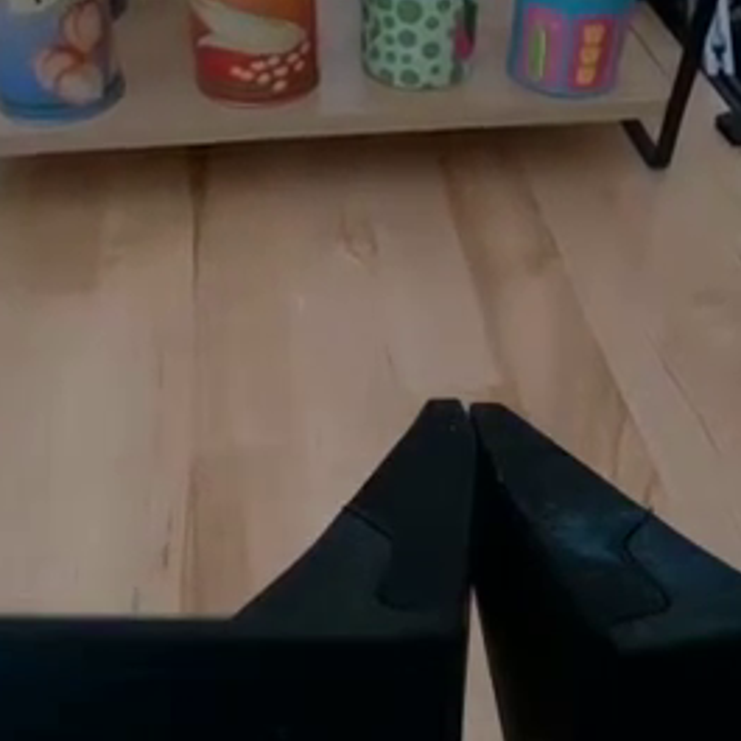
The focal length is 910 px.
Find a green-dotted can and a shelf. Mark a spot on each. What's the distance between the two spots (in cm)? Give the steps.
Green-dotted can: at (418, 12), depth: about 46.9 cm
Shelf: at (283, 102), depth: about 48.0 cm
Gap in the image plane: about 8.4 cm
Depth gap = 48.0 - 46.9 = 1.1 cm
Total distance = sqrt(gap in the image plane^2 + depth gap^2) = sqrt(8.4^2 + 1.1^2) = 8.5 cm
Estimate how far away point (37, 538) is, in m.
0.344
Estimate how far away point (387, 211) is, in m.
0.497
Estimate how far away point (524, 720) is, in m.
0.080
